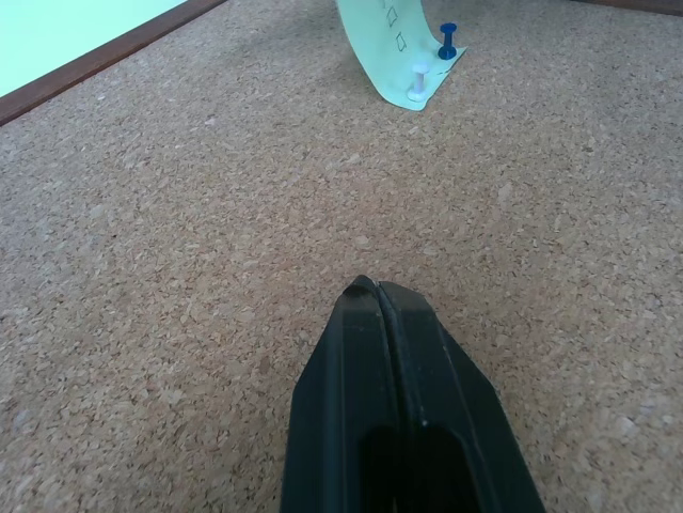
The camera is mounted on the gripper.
### Estimate depth: the point at (254, 470). I need it in cm. A rough figure will do.
8 cm.

### If you stretched a string from the point at (519, 433) straight to the point at (633, 431), how long would it be? I need it in cm. A rough figure will do.
2 cm.

### What's the camera depth reading for the point at (519, 433)? I need it in cm. A rough figure will do.
9 cm.

### depth from camera for the point at (209, 126)
I need it in cm. A rough figure will do.
16 cm.

